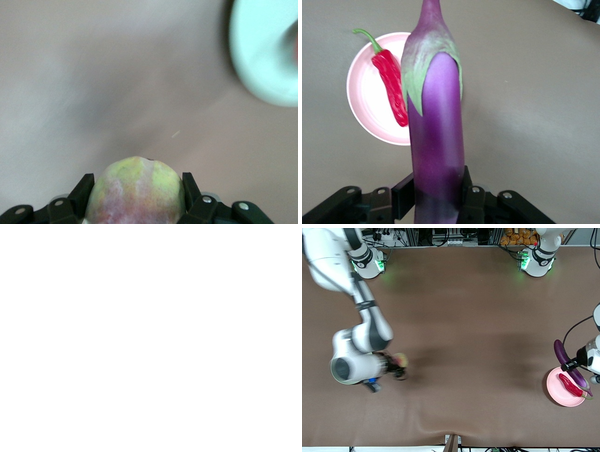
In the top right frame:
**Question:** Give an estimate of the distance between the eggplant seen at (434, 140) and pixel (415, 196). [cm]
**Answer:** About 4.7 centimetres.

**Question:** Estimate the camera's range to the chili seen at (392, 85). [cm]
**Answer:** About 30.8 centimetres from the camera.

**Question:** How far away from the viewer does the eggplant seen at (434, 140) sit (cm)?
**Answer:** It's roughly 10.6 centimetres from the lens.

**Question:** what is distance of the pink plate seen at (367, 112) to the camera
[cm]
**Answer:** I'd say 33.0 centimetres.

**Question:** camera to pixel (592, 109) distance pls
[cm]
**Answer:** I'd estimate 39.4 centimetres.

